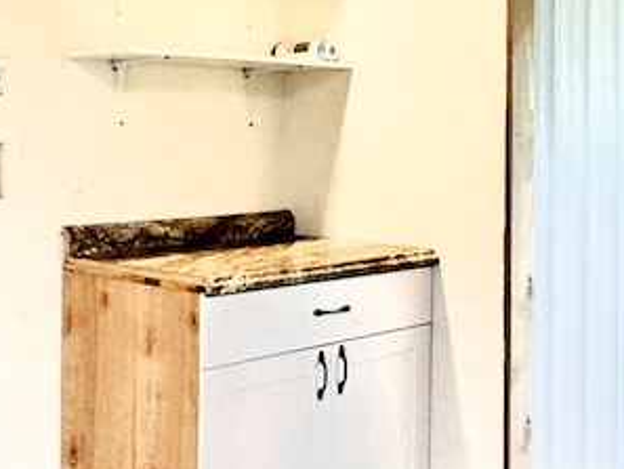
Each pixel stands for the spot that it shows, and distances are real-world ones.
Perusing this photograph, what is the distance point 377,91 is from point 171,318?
1021 millimetres

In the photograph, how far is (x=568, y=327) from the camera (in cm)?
303

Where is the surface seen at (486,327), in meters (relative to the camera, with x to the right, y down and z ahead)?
(0.49, 0.26, 2.69)

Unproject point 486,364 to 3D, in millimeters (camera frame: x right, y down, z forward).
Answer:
(491, 368, 2692)

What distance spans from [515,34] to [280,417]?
47.0 inches

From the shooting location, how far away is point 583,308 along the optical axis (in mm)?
3076

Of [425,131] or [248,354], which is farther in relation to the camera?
[425,131]

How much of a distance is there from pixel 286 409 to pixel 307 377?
0.10m

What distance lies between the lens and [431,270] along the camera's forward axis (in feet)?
9.28

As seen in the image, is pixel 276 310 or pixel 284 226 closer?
pixel 276 310

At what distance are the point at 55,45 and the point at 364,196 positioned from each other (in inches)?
37.9

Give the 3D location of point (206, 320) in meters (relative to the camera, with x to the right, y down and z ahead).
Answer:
(-0.24, 0.20, 2.32)

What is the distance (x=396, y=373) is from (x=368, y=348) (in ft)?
0.44

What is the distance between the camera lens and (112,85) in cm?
288

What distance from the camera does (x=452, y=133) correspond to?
276 cm

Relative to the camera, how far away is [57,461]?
280 cm

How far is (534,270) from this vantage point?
9.36 feet

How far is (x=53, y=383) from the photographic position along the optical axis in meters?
2.78

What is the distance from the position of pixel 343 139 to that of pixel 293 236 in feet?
1.26

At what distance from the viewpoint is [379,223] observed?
2.99 meters

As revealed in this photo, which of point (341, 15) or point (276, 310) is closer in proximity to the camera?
point (276, 310)
